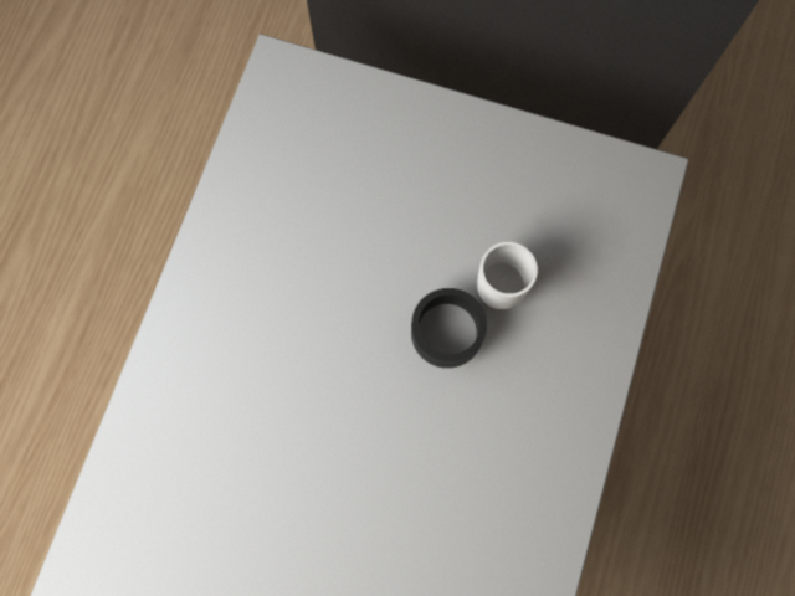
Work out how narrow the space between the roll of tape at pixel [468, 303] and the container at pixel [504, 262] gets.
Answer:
Approximately 1.4 centimeters
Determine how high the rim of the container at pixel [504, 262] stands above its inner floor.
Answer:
Approximately 7.2 centimeters
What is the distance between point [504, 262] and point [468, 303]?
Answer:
Approximately 8.6 centimeters
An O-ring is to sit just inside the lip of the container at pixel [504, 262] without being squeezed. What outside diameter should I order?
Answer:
Approximately 6.3 centimeters
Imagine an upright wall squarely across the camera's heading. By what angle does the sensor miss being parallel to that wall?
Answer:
Approximately 75 degrees
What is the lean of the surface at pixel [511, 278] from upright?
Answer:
Approximately 90 degrees
